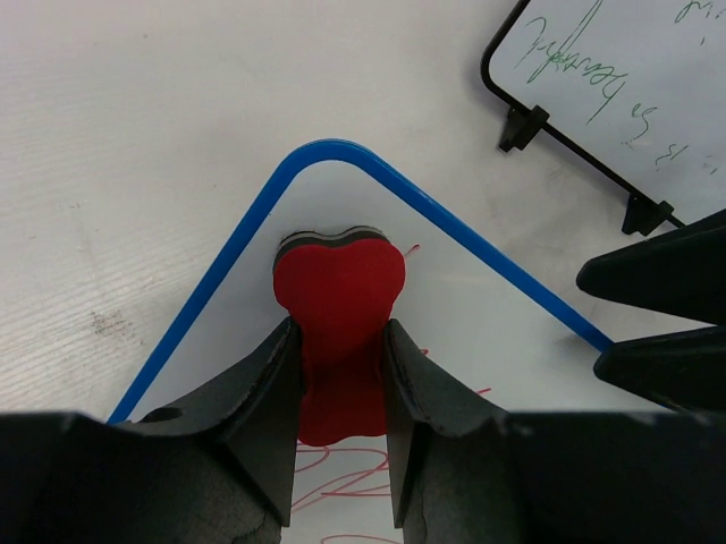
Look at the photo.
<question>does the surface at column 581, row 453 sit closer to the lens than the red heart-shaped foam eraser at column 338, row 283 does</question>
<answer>Yep</answer>
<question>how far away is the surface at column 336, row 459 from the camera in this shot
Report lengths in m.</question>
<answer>Depth: 0.19 meters.</answer>
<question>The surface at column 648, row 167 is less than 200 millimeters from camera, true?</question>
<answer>Nope</answer>
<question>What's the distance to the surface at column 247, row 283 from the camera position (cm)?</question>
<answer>Somewhere near 15 centimeters.</answer>
